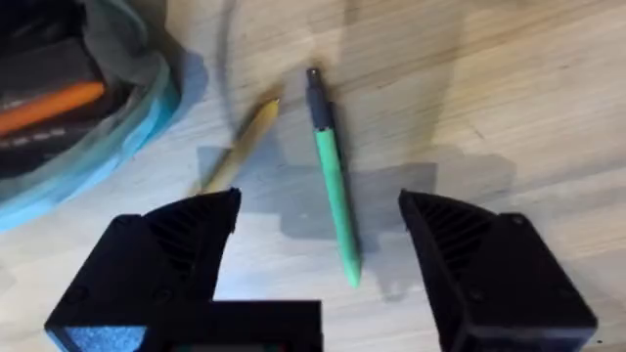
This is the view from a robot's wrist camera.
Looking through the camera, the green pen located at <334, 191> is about 21.6 centimetres away.
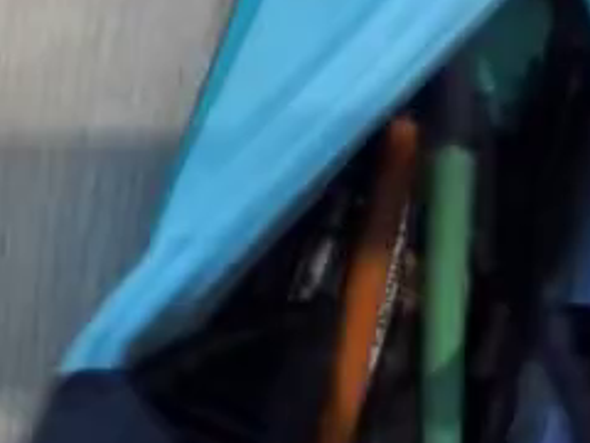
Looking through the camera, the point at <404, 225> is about 23.4 centimetres away.
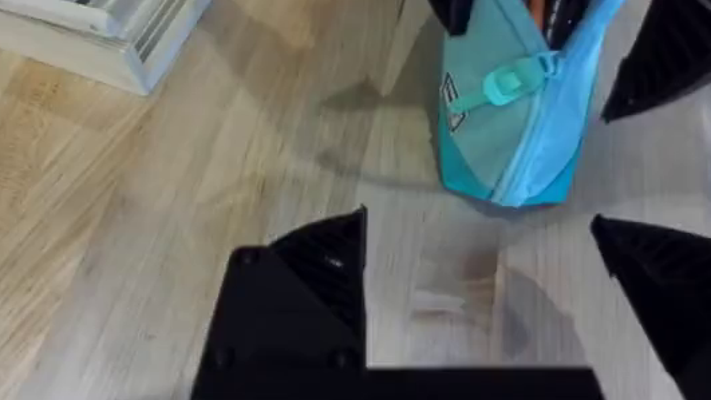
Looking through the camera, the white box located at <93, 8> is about 26.4 centimetres away.
